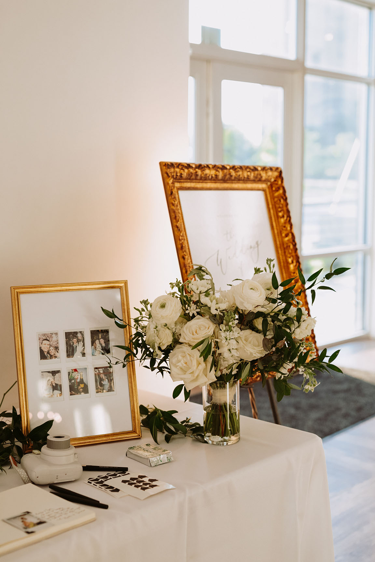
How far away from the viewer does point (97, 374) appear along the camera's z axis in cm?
124

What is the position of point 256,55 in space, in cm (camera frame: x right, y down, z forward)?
(51, -166, 405)

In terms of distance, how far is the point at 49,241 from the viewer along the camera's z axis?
1.53 meters

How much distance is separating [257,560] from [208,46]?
3413mm

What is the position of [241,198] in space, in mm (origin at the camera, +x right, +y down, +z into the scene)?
(184, -282, 1878)

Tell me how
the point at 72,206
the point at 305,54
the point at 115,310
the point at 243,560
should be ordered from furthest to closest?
the point at 305,54 → the point at 72,206 → the point at 115,310 → the point at 243,560

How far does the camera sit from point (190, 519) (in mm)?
990

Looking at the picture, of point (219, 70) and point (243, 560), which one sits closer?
point (243, 560)

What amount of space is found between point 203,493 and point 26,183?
0.92 m

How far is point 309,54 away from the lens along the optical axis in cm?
461

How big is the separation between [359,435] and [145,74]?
2404mm

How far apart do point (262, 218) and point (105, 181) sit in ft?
1.96

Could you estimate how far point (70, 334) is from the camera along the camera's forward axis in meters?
1.23

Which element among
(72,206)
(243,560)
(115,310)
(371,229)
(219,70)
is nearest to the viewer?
(243,560)

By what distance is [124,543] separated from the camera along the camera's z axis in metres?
0.89

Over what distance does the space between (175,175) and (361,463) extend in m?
1.91

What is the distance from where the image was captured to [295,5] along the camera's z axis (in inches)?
173

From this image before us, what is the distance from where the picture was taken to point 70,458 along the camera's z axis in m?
1.03

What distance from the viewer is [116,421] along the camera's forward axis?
1235mm

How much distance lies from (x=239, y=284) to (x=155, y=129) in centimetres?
85

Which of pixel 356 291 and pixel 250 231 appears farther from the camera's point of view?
pixel 356 291

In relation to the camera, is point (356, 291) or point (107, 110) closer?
point (107, 110)

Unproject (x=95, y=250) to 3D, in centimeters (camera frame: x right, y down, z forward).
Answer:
(-28, -9, 165)
